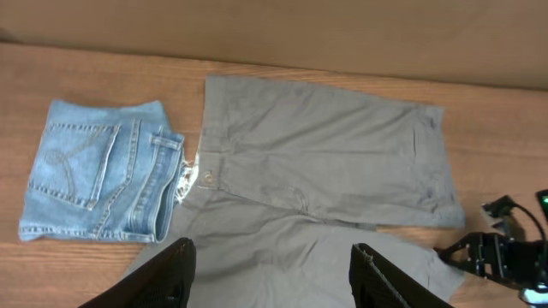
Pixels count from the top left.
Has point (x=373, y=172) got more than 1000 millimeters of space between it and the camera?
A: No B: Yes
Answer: A: No
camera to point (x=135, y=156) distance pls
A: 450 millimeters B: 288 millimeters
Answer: A: 450 millimeters
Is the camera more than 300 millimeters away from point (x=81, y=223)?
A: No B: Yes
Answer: B: Yes
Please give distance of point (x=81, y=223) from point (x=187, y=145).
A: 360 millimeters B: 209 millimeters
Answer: B: 209 millimeters
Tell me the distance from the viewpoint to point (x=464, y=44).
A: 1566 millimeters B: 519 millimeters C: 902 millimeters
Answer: B: 519 millimeters
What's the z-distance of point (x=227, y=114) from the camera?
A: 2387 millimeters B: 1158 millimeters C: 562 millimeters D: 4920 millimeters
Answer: C: 562 millimeters
